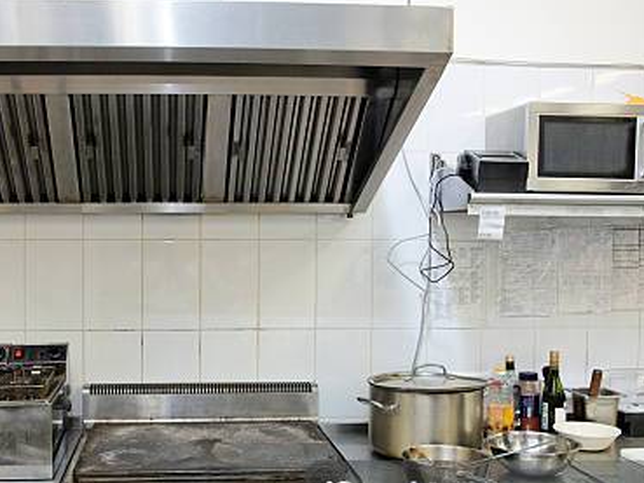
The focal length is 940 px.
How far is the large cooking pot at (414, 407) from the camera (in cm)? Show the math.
Opposite edges: (357, 401), (485, 401)
Actual size ≈ 36.2 cm
Size in pixels = 485 - 357 = 128 px
Distance = focal length * actual size / size in pixels = 940 * 36.2 / 128 = 265.8 cm
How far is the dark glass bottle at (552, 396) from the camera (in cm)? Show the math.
Opposite edges: (555, 350), (551, 432)
Actual size ≈ 26.2 cm
Size in pixels = sqrt((555 - 551)^2 + (432 - 350)^2) = 82 px
Distance = focal length * actual size / size in pixels = 940 * 26.2 / 82 = 300.3 cm
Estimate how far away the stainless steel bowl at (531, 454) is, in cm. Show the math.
Opposite edges: (486, 444), (577, 450)
Actual size ≈ 24.6 cm
Size in pixels = sqrt((577 - 486)^2 + (450 - 444)^2) = 91 px
Distance = focal length * actual size / size in pixels = 940 * 24.6 / 91 = 254.1 cm
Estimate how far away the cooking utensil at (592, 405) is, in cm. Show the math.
Opposite edges: (571, 406), (619, 406)
Actual size ≈ 15.2 cm
Size in pixels = 619 - 571 = 48 px
Distance = focal length * actual size / size in pixels = 940 * 15.2 / 48 = 297.7 cm
